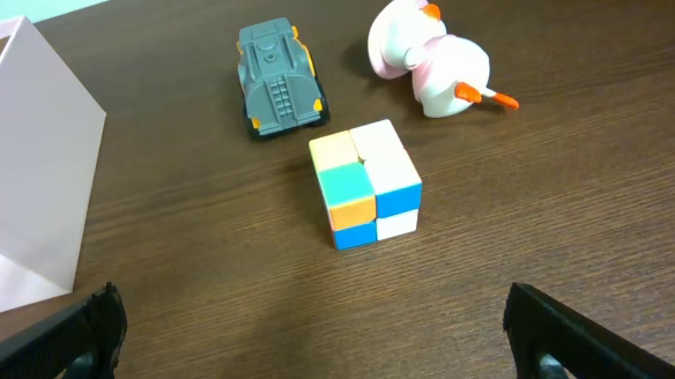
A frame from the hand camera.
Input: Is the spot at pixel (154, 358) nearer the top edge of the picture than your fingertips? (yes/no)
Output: No.
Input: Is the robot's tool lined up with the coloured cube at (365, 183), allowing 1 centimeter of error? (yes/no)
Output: no
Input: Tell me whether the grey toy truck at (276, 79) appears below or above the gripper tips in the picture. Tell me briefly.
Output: The grey toy truck at (276, 79) appears above the gripper tips in the picture.
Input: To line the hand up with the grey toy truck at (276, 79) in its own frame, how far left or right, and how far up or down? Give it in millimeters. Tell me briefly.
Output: Move 19 millimeters to the left and 24 millimeters up.
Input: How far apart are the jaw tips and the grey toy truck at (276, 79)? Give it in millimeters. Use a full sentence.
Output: The grey toy truck at (276, 79) is located 176 millimeters from the end effector's fingertips.
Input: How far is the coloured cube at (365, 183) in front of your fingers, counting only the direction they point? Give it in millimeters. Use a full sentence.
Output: The gripper's remaining advance to be level with the coloured cube at (365, 183) is 104 millimeters.
